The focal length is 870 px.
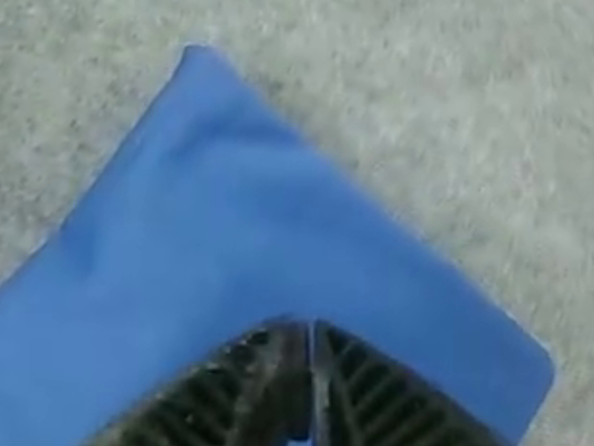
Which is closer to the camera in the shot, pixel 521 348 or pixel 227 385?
pixel 227 385

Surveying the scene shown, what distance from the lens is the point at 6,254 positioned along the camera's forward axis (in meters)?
0.301

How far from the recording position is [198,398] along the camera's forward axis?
0.372ft

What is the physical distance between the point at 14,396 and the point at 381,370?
162mm

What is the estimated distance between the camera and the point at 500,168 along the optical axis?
377mm

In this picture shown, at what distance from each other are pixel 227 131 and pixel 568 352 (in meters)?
0.198

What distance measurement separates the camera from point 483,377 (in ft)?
0.994

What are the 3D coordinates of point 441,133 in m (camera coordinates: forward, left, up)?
(0.367, -0.061, 0.038)

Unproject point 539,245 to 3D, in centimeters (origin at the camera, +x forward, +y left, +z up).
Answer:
(38.2, -10.8, -1.0)

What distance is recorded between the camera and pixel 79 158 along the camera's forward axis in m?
0.312

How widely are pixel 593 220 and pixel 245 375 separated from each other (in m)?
0.312

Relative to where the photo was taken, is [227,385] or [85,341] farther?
[85,341]

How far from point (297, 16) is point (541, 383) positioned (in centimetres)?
16.9

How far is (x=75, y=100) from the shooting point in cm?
31.3

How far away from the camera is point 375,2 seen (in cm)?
36.0

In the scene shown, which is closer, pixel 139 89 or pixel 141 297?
pixel 141 297

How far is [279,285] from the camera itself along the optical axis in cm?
27.8
